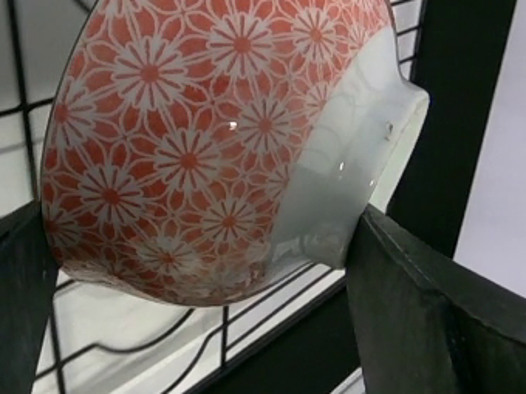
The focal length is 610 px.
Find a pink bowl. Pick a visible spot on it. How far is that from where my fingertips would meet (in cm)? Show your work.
Where the fingertips would meet: pixel (200, 214), depth ≈ 14.9 cm
Pink bowl: pixel (218, 61), depth ≈ 10.7 cm
Forward = object depth − fingertip depth = 10.7 − 14.9 = -4.2 cm
Right of the fingertips ≈ 0.5 cm
Down from the fingertips ≈ -3.2 cm
Straight-line distance = √(forward² + right² + down²) = √((-4.2)² + 0.5² + (-3.2)²) = 5.3 cm
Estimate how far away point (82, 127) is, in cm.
10.7
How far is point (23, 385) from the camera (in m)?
0.122
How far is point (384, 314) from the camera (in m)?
0.111
